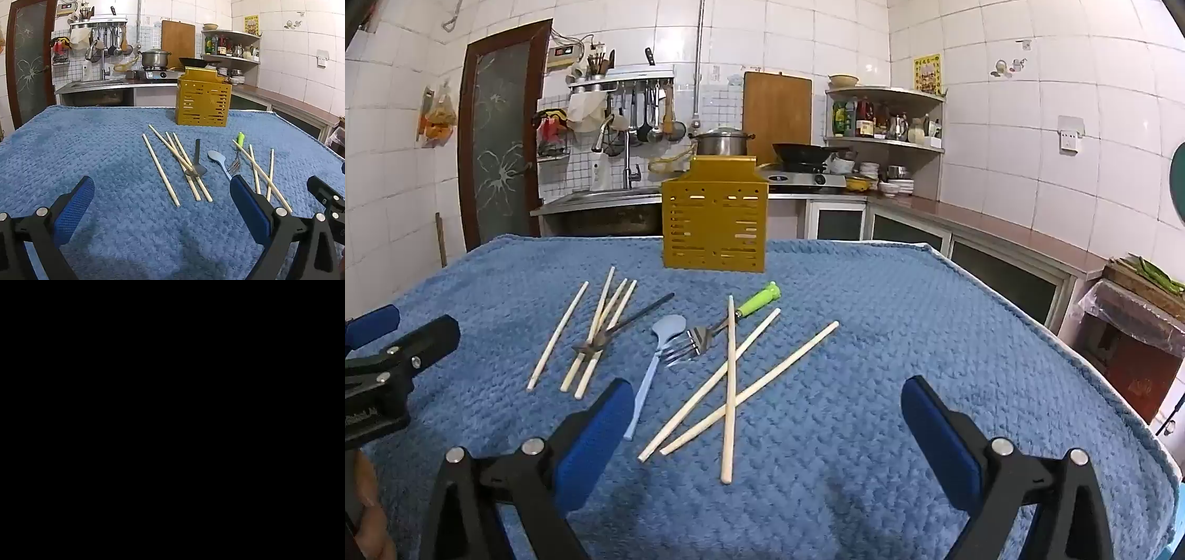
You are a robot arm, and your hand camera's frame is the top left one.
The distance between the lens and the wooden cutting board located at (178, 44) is 1.680m.
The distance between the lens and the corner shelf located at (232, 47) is 1.731m.
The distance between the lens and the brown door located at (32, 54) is 1.090m.
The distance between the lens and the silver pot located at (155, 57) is 1.312m.
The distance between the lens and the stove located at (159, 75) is 1.270m.
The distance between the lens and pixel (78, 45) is 1.172m.
